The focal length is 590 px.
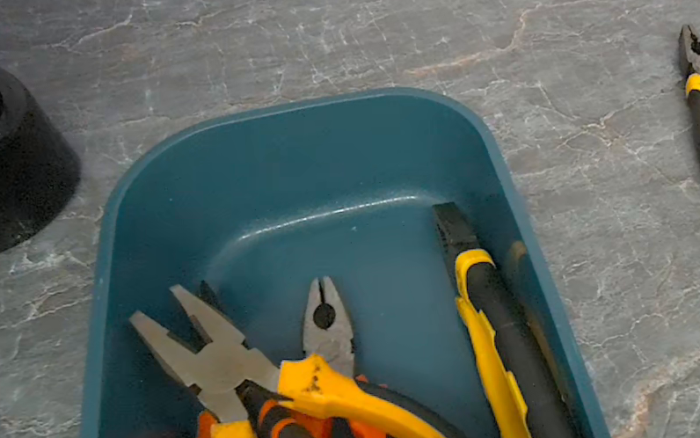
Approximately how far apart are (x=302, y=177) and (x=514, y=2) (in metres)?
0.23

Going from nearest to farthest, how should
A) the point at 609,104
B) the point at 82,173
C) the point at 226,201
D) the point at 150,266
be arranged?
the point at 150,266 → the point at 226,201 → the point at 609,104 → the point at 82,173

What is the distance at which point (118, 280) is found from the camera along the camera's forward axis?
271 millimetres

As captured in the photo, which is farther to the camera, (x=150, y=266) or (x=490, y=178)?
(x=150, y=266)

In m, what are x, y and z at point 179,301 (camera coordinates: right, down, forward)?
(-0.065, 0.033, 0.281)

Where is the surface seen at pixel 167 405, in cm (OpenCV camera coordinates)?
(-6.8, 7.1, 27.1)

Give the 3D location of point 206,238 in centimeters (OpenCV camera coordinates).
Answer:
(-6.5, 1.0, 33.4)

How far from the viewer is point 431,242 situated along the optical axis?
0.32 m

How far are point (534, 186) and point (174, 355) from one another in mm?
200

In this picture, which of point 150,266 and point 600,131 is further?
point 600,131

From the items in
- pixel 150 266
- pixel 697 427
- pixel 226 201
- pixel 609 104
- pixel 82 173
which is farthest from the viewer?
pixel 82 173

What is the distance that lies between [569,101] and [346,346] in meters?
0.21

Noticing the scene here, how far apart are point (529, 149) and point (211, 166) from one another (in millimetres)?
174

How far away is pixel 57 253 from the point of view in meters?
0.37

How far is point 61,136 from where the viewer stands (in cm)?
40.1

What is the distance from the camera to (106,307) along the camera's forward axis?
258mm

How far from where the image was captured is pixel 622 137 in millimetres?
348

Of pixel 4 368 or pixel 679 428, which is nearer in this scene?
pixel 679 428

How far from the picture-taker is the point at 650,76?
0.38 metres

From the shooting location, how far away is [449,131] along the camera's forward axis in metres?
0.30

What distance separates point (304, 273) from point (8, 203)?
0.15 m

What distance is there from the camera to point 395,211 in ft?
1.11

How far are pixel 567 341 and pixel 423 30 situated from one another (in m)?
0.29
